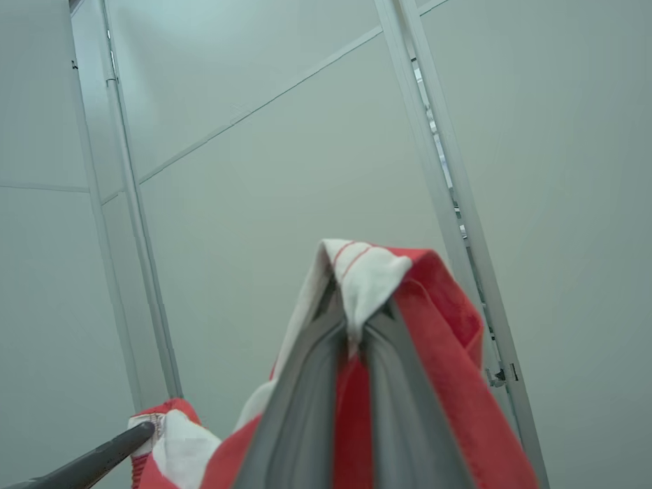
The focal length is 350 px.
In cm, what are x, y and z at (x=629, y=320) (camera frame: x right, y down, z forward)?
(49.3, 12.4, 52.2)

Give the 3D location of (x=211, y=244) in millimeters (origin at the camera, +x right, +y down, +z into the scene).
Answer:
(-323, 1, 986)

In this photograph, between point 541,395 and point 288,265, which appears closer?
point 541,395

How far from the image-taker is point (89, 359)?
96.2 cm

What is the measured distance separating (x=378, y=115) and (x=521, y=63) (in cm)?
27.6

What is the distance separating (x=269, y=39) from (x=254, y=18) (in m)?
0.08

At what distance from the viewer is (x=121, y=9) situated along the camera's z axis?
44.59 inches

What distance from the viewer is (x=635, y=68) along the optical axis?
499mm

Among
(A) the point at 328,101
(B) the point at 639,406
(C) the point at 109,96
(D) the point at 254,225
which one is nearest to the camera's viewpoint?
(B) the point at 639,406

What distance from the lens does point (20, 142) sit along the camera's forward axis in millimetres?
878

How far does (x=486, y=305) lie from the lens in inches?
24.90

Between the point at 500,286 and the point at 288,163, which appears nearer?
the point at 500,286

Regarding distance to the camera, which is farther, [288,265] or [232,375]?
[232,375]

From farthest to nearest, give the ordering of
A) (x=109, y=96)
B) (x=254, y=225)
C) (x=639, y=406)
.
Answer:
(x=109, y=96), (x=254, y=225), (x=639, y=406)

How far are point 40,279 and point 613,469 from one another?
4.377 feet

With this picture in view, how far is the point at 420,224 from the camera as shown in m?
0.68

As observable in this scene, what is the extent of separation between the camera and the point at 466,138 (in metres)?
0.64

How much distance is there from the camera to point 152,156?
108.5cm

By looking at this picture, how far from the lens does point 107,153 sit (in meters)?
1.12

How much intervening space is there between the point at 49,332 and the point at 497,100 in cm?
118.9

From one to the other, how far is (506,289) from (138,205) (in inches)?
42.71

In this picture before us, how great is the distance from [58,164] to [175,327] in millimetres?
562

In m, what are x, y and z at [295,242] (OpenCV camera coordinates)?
(-0.073, -0.004, 0.837)
